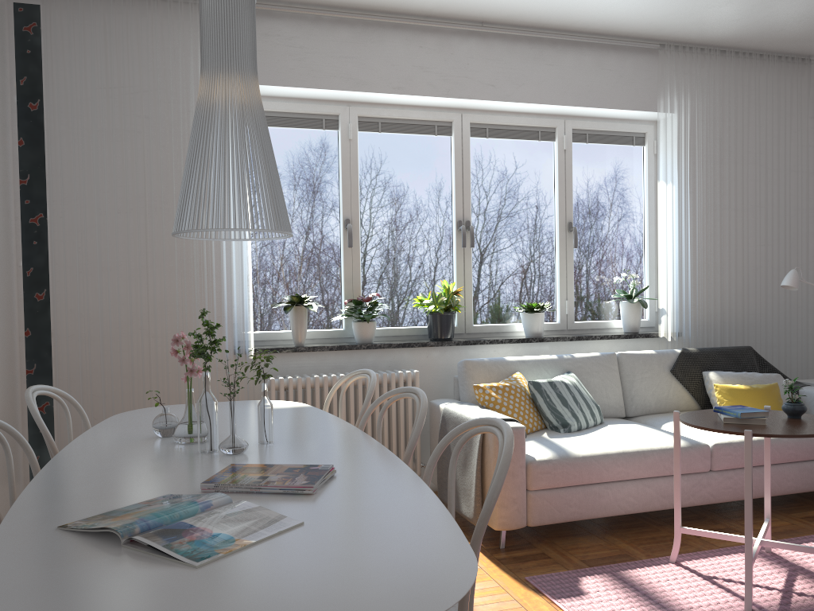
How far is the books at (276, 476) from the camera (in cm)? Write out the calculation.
Endpoints: (209, 477), (328, 479)
True size: about 28.7 cm
Size in the image = sqrt((328 - 209)^2 + (479 - 477)^2) = 119 px
Focal length: about 700 px
Distance from the camera = focal length * true size / size in the image = 700 * 28.7 / 119 = 168.8 cm
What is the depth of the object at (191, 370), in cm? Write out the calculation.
Endpoints: (182, 332), (188, 443)
True size: about 34.8 cm
Size in the image = sqrt((188 - 182)^2 + (443 - 332)^2) = 111 px
Distance from the camera = focal length * true size / size in the image = 700 * 34.8 / 111 = 219.5 cm
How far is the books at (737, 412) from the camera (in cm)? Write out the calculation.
Endpoints: (713, 411), (769, 411)
True size: about 22.9 cm
Size in the image = 769 - 713 = 56 px
Distance from the camera = focal length * true size / size in the image = 700 * 22.9 / 56 = 286.2 cm
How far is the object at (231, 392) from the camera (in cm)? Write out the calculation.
Endpoints: (238, 349), (239, 453)
True size: about 29.8 cm
Size in the image = sqrt((239 - 238)^2 + (453 - 349)^2) = 104 px
Distance from the camera = focal length * true size / size in the image = 700 * 29.8 / 104 = 200.6 cm
